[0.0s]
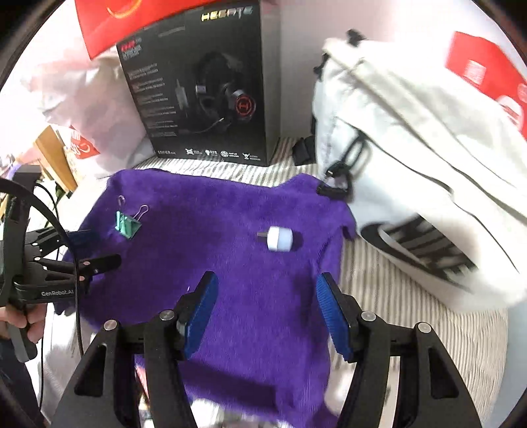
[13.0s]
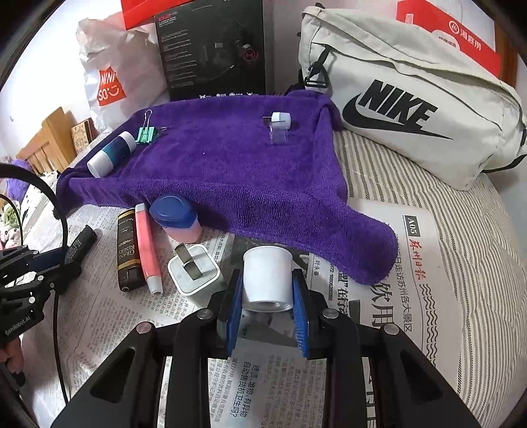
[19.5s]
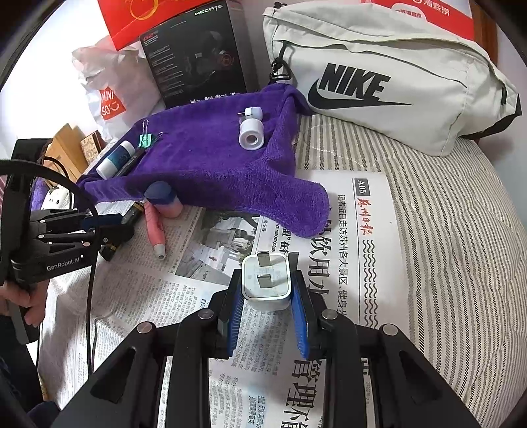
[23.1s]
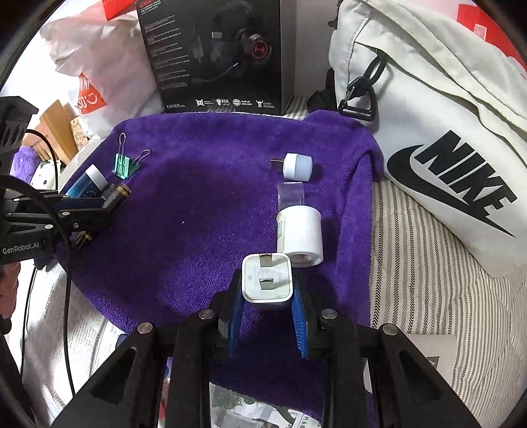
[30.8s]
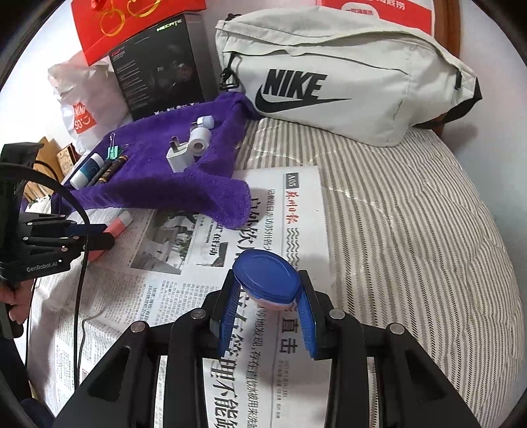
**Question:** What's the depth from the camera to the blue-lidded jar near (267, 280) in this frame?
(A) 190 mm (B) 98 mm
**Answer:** (B) 98 mm

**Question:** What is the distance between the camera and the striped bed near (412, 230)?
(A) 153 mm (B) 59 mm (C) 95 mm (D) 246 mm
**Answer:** (A) 153 mm

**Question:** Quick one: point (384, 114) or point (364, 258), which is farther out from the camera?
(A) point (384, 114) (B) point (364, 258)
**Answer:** (A) point (384, 114)

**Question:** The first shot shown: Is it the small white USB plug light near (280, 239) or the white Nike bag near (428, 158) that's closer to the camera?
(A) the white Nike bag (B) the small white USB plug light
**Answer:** (A) the white Nike bag

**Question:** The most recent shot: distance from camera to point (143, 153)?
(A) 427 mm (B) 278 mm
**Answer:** (B) 278 mm

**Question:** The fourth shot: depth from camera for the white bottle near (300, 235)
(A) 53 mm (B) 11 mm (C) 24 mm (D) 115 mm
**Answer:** (D) 115 mm

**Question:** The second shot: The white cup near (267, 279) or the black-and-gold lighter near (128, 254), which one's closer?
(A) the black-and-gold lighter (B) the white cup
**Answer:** (B) the white cup

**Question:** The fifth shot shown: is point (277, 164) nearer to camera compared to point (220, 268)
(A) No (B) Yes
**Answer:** (A) No

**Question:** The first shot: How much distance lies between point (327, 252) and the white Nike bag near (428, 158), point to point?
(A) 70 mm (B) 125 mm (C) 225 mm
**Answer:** (B) 125 mm

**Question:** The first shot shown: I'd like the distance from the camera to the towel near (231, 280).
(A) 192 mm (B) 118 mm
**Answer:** (A) 192 mm

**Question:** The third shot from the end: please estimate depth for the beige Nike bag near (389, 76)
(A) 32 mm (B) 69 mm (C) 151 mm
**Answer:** (C) 151 mm

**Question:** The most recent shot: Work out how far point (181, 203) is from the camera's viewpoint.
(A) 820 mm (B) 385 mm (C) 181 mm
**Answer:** (C) 181 mm

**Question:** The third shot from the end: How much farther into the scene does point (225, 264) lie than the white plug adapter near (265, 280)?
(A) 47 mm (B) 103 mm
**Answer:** (A) 47 mm

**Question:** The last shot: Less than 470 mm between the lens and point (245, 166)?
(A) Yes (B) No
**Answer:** (A) Yes

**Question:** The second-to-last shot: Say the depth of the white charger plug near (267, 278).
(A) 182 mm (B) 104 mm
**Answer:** (B) 104 mm

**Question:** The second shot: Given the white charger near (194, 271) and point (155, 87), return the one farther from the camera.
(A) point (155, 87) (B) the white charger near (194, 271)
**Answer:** (A) point (155, 87)

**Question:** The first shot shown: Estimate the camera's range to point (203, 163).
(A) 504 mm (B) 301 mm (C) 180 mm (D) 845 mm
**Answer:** (B) 301 mm

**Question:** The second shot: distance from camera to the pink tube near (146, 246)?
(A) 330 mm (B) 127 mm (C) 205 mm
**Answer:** (B) 127 mm

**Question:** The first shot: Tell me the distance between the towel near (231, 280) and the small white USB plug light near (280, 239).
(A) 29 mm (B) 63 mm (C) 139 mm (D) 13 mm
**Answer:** (B) 63 mm

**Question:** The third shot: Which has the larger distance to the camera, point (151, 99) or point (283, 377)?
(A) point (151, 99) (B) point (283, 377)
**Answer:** (A) point (151, 99)

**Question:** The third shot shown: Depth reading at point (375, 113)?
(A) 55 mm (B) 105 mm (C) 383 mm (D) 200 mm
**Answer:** (D) 200 mm

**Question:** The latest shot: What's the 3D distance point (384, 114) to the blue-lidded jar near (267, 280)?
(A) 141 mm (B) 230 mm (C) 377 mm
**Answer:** (B) 230 mm

